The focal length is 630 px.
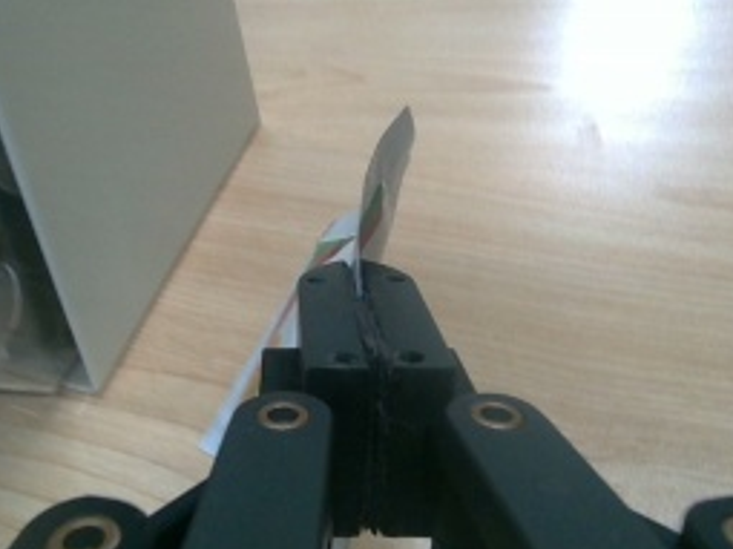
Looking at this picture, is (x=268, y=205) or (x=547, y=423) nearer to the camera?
(x=547, y=423)

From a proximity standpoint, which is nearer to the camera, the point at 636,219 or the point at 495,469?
the point at 495,469

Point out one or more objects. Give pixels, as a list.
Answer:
- thin white sachet [383,185]

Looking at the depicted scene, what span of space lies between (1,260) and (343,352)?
98mm

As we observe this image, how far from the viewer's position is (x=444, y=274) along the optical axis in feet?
0.607

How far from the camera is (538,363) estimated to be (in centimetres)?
16.4

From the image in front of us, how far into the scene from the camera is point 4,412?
0.535 ft

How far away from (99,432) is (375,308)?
10.2 cm

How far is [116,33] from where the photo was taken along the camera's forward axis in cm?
15.1

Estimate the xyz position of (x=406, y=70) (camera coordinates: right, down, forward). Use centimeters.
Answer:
(1.6, -8.3, 25.8)

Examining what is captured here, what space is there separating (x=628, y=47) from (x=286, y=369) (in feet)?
0.737

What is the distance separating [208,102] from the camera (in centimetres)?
20.1

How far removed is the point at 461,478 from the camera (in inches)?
2.65

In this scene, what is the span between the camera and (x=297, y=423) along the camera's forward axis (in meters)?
0.069

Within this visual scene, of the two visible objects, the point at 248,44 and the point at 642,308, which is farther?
the point at 248,44

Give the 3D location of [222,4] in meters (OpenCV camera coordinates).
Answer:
(-0.047, -0.089, 0.202)

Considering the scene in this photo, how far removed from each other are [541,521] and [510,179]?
0.165 meters

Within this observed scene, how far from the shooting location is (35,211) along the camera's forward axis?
132 millimetres
